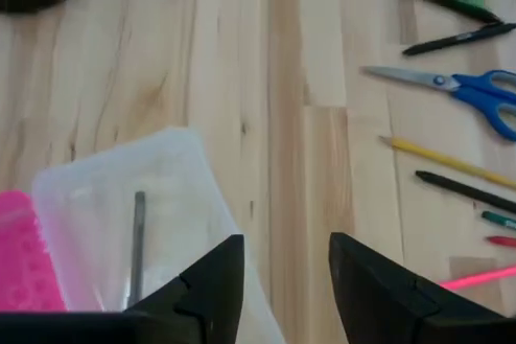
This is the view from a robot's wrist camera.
In gripper-forward terms, how far away is the box seen at (147,246) from the tips (mm)? Tell me briefly.
Answer: Around 153mm forward.
The box seen at (147,246) - right of the hand or not? Write 1 for yes and 0 for no.
Answer: 0
